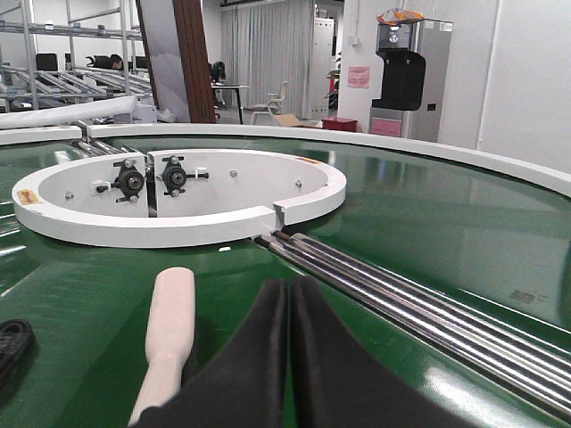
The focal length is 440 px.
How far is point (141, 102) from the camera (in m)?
2.095
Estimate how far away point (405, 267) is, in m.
0.614
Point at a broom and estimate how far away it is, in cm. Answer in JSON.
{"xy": [170, 325], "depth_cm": 35.6}
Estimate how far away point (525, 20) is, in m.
3.110
